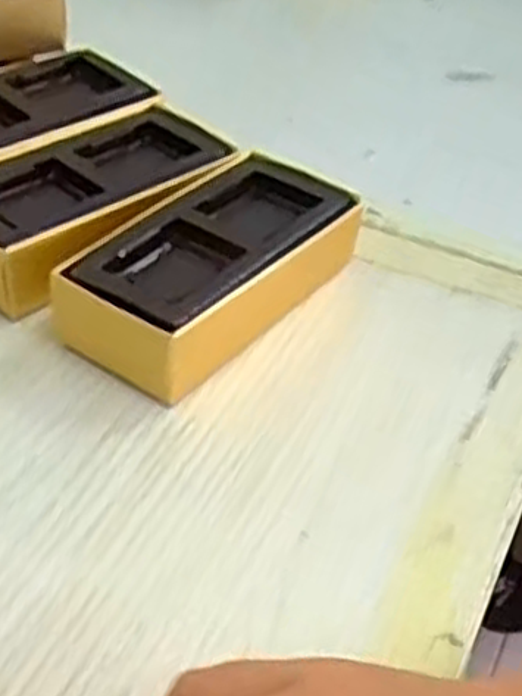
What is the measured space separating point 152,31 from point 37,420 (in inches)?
15.34

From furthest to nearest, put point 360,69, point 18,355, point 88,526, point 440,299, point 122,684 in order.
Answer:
1. point 360,69
2. point 440,299
3. point 18,355
4. point 88,526
5. point 122,684

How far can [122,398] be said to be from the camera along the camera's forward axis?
0.36m

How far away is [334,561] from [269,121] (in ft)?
1.27

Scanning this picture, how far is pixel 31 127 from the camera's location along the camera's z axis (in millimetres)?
433

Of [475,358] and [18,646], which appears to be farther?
[475,358]

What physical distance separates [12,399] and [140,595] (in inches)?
3.77

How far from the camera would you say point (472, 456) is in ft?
1.14

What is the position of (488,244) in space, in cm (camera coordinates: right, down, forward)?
(9.8, -4.4, 44.1)

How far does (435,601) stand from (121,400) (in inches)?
5.04

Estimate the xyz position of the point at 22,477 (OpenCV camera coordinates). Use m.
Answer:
(-0.076, 0.041, 0.329)

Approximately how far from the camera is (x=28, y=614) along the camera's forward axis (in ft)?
0.95

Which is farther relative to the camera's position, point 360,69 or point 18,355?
point 360,69

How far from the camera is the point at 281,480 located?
1.091 ft

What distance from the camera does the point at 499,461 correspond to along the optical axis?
0.34m

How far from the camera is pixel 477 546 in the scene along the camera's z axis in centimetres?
31.8

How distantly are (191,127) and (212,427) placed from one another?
0.15m

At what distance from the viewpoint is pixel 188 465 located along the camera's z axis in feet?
1.09

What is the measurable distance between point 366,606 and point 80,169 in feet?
0.70

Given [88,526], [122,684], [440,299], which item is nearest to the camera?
[122,684]

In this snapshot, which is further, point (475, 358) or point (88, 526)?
point (475, 358)

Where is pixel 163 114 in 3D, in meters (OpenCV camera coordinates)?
(-0.042, -0.100, 0.448)

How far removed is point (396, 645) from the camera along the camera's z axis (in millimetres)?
285
